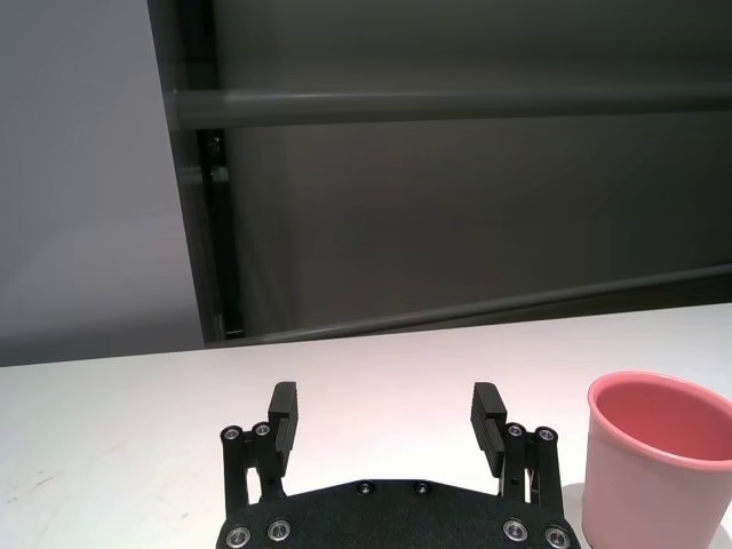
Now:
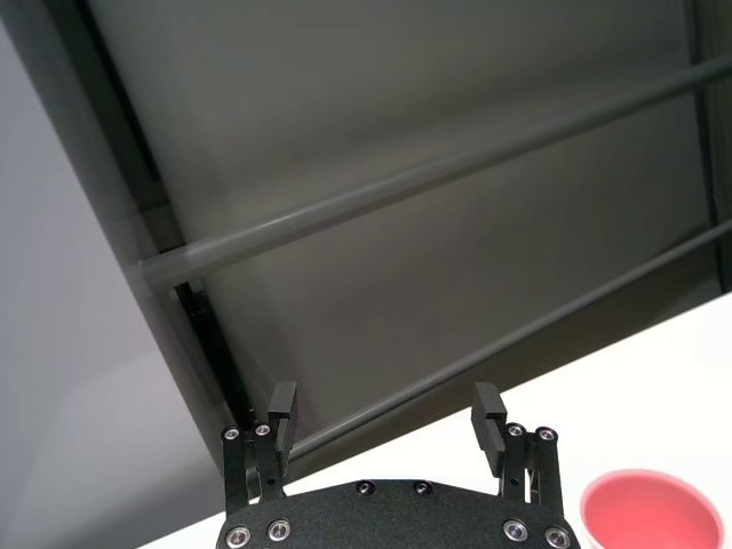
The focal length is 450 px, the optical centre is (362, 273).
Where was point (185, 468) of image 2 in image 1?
[170, 302]
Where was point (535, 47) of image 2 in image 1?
[637, 15]
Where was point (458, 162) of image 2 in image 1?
[524, 97]
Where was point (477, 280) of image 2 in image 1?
[498, 240]
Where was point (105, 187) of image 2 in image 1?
[160, 0]
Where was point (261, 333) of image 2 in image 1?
[272, 222]
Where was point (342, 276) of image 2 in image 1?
[368, 190]
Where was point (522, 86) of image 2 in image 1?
[608, 53]
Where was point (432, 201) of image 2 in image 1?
[480, 144]
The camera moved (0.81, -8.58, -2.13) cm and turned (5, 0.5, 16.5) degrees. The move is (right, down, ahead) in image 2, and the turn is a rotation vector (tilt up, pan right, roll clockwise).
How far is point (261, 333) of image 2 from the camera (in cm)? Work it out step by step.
Same point in image 1: (272, 222)
Lens distortion: small
With the camera's turn undone = (272, 222) rotated by (-5, -0.5, -16.5) degrees = (263, 289)
Shift in y = 289 - 333 = -44 px
Pixels from centre = 289 - 273 = 16 px
Depth = (focal length * move down - pixels from centre * move ahead) / shift = (450 * (-8.58) - 16 * (-2.13)) / (-44) = (-3861 - (-34.08)) / (-44) = -3826.92 / (-44) = 87.0 cm
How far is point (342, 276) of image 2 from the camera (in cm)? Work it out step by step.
Same point in image 1: (368, 190)
Lens distortion: small
With the camera's turn undone = (368, 190) rotated by (-5, -0.5, -16.5) degrees = (346, 232)
Shift in y = 232 - 276 = -44 px
Pixels from centre = 232 - 273 = -41 px
Depth = (focal length * move down - pixels from centre * move ahead) / shift = (450 * (-8.58) - (-41) * (-2.13)) / (-44) = (-3861 - 87.33) / (-44) = -3948.33 / (-44) = 89.7 cm
